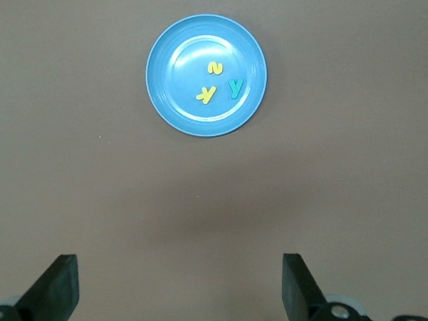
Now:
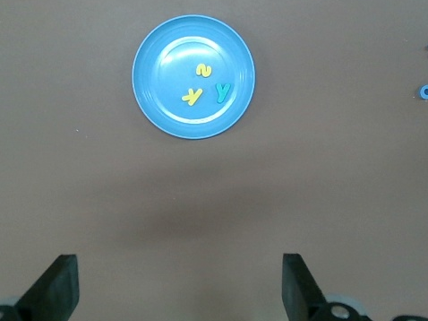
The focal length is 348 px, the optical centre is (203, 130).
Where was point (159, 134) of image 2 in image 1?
[177, 135]
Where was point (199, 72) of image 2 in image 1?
[210, 70]
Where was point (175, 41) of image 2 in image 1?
[185, 42]
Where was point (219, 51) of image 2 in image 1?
[229, 48]
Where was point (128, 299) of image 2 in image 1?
[161, 298]
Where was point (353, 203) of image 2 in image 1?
[381, 190]
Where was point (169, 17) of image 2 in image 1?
[177, 19]
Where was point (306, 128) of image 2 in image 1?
[325, 117]
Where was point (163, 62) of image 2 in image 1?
[175, 63]
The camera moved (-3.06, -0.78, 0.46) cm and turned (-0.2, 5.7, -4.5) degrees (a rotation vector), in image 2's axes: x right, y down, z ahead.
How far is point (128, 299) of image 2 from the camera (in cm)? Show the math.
In image 1: (161, 298)
Lens distortion: small
Without the rotation = (161, 298) rotated by (0.2, -5.7, 4.5) degrees = (112, 294)
Shift in x = 112 - 128 = -16 px
Pixels from centre = 112 - 203 = -91 px
Depth = (focal length * move right - pixels from centre * move ahead) / shift = (348 * (-3.06) - (-91) * 0.46) / (-16) = (-1064.88 - (-41.86)) / (-16) = -1023.02 / (-16) = 63.9 cm
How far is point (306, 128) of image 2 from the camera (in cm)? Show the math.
In image 1: (325, 117)
Lens distortion: small
Without the rotation = (325, 117) rotated by (0.2, -5.7, 4.5) degrees = (288, 124)
Shift in x = 288 - 306 = -18 px
Pixels from centre = 288 - 203 = 85 px
Depth = (focal length * move right - pixels from centre * move ahead) / shift = (348 * (-3.06) - 85 * 0.46) / (-18) = (-1064.88 - 39.1) / (-18) = -1103.98 / (-18) = 61.3 cm
